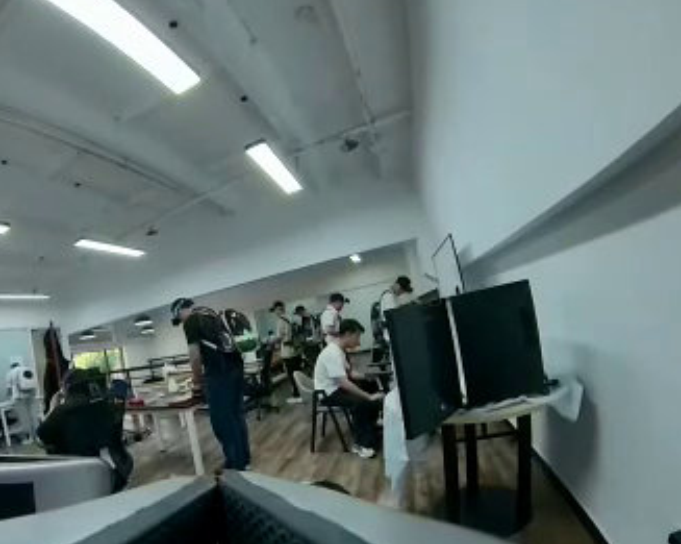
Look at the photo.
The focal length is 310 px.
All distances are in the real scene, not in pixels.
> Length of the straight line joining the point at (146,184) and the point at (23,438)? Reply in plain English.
~4.91m
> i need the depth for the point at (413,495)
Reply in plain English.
About 1.87m.
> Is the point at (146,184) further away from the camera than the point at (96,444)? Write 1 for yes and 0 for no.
1
